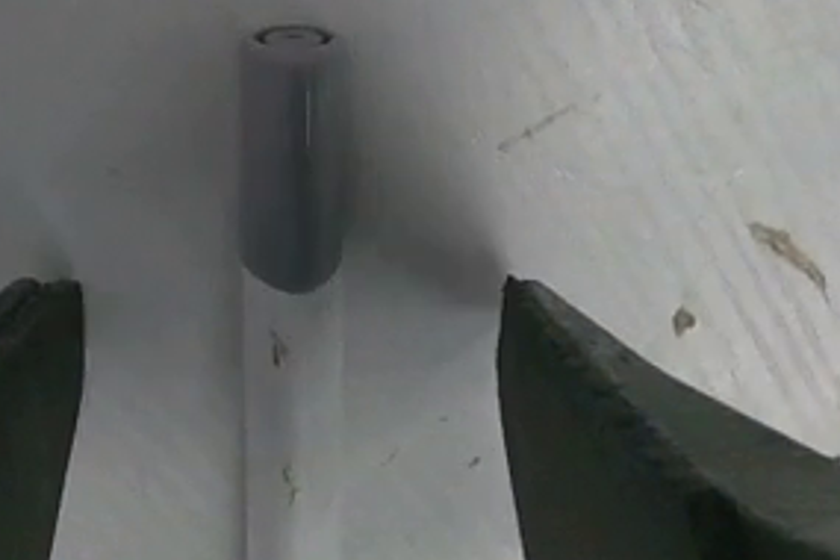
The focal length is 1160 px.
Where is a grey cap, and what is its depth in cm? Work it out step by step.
Pixel: (293, 163)
Endpoints: (294, 27), (294, 293)
Size in the image = 293 - 27 = 266 px
True size ≈ 3.3 cm
Distance from the camera = focal length × true size / size in the image = 1160 × 3.3 / 266 = 14.4 cm
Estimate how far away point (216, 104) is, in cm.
14.3
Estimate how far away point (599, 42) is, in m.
0.14
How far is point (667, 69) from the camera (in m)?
0.14
